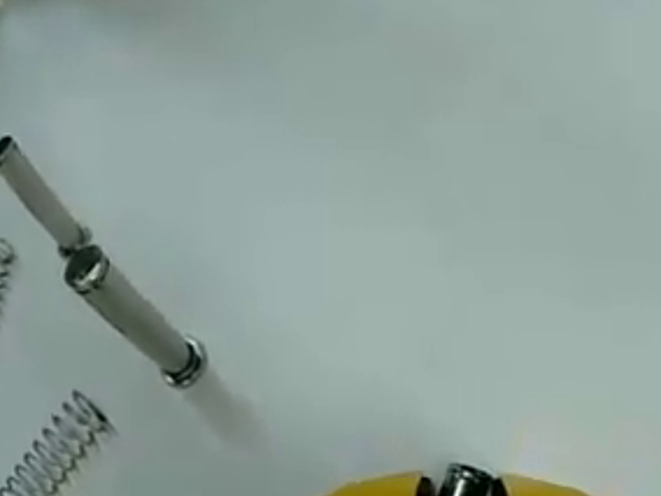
- Camera-to-surface at column 506, row 429 range?
- Along the camera's viewing axis, the surface at column 506, row 429 is 12.2 cm out.
- Is the surface at column 464, row 338 nearer the camera than the surface at column 573, row 54 is? (yes/no)
- Yes.
- Which is the more distant of the surface at column 415, row 406 and the surface at column 657, row 133?
- Between the surface at column 415, row 406 and the surface at column 657, row 133, the one lying at greater depth is the surface at column 657, row 133.
- For the log: distance between the surface at column 189, row 43 and the surface at column 131, row 317?
- Going straight from the surface at column 189, row 43 to the surface at column 131, row 317 covers 20.8 cm.
- Tell me the distance from the viewpoint to the surface at column 189, row 43.
- The z-distance from the camera to the surface at column 189, row 43 is 27.2 cm.
- Based on this photo, what's the distance between the surface at column 506, row 429 and the surface at column 415, row 406?
- The actual distance between the surface at column 506, row 429 and the surface at column 415, row 406 is close to 2.6 cm.
